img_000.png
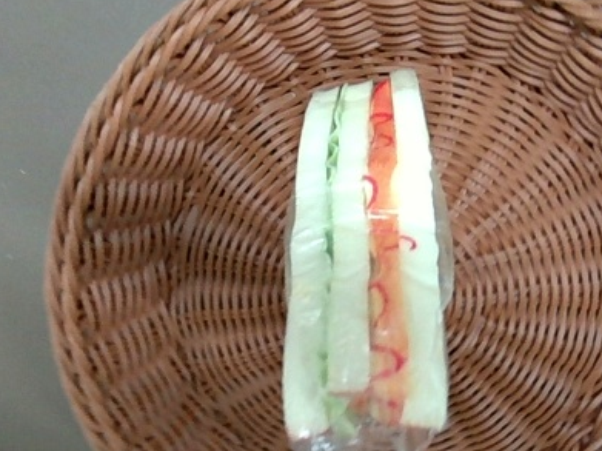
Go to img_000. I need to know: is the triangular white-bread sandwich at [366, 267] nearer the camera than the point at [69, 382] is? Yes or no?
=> Yes.
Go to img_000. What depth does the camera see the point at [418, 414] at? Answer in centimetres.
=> 16.3 centimetres.
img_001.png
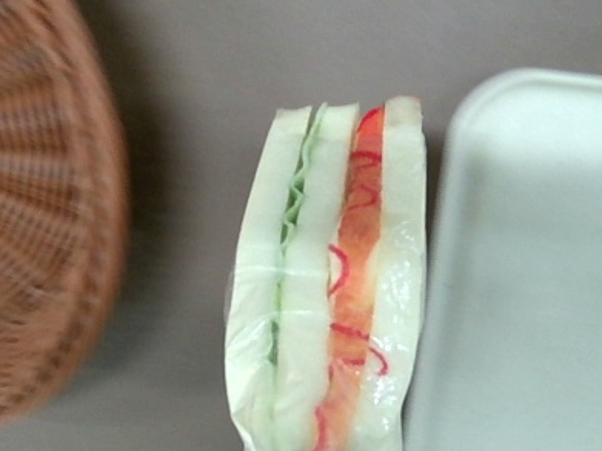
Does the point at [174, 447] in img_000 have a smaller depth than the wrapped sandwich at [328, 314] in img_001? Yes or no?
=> No.
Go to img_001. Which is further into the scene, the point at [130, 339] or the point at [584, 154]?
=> The point at [130, 339].
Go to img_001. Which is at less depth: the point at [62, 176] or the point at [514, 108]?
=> The point at [514, 108].
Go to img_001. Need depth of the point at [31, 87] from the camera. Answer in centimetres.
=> 29.3 centimetres.
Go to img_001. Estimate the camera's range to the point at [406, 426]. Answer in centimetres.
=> 31.2 centimetres.
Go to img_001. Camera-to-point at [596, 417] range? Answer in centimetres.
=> 28.8 centimetres.
